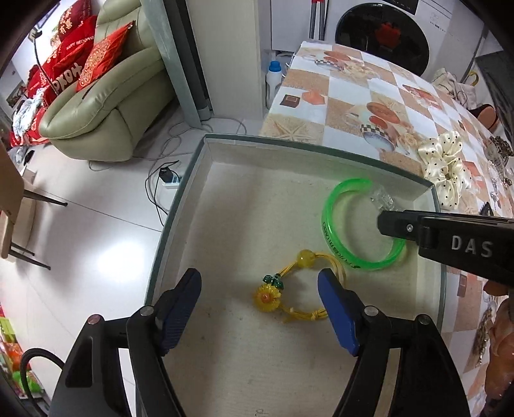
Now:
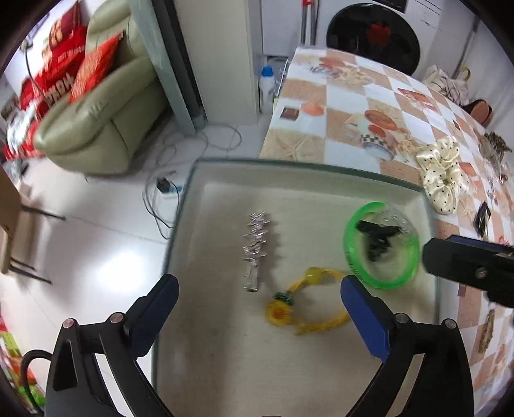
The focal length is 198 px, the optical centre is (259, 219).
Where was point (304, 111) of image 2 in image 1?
[305, 99]
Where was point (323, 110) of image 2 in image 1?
[324, 100]
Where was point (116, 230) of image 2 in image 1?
[117, 217]
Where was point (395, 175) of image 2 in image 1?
[396, 166]
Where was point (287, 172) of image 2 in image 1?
[281, 153]
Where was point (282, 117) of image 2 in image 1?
[282, 104]
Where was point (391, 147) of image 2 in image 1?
[392, 138]
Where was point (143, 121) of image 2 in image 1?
[149, 110]
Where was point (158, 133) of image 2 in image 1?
[164, 123]
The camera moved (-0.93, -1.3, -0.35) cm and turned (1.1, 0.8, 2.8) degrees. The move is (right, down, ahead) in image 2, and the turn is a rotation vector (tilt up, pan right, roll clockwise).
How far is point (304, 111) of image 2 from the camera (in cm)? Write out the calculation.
Match in image 1: (305, 99)
Lens distortion: too large to triangulate
Depth by eye ≈ 21.6 cm
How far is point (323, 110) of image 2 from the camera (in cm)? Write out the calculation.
Match in image 1: (324, 100)
Lens distortion: too large to triangulate
Depth by eye ≈ 21.8 cm
